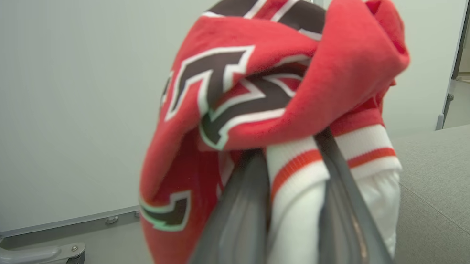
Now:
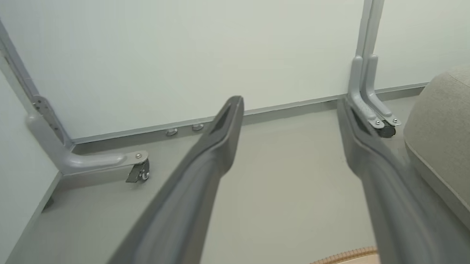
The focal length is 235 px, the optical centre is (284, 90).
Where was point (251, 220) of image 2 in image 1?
out of view
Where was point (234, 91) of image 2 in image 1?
hidden
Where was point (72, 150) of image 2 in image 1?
[0, 244]
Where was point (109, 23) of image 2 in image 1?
[64, 115]
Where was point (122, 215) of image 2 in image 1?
out of view
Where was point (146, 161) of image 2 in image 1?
[82, 253]
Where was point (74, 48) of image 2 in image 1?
[24, 139]
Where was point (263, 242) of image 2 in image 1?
out of view
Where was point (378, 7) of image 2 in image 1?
hidden
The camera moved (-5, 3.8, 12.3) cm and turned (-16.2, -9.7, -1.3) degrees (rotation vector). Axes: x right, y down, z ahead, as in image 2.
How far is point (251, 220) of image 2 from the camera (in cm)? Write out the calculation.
Match in image 1: out of view, so can't triangulate
Depth by eye: about 56.5 cm
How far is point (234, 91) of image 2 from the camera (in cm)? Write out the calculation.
Match in image 1: hidden, so can't triangulate
Depth by eye: about 75.7 cm
